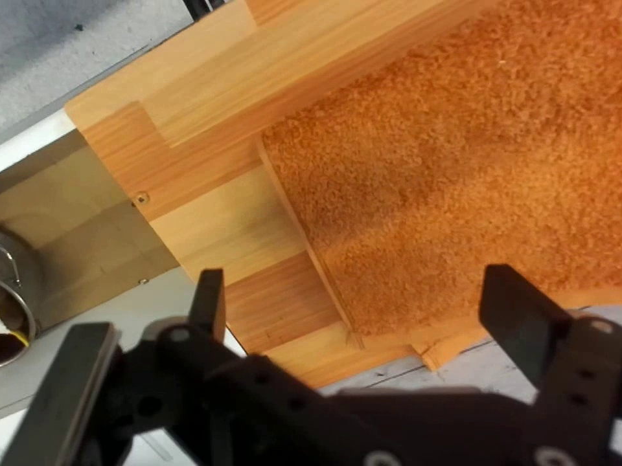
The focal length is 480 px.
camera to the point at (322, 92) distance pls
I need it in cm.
Roughly 23.9 centimetres from the viewpoint.
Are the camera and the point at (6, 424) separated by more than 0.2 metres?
Yes.
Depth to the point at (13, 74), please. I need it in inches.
About 29.5 inches.
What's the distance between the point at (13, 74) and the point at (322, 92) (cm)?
Roughly 73.7 centimetres in a straight line.
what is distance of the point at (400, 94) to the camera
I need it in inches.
Its depth is about 9.0 inches.
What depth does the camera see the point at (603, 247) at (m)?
Around 0.265 metres.
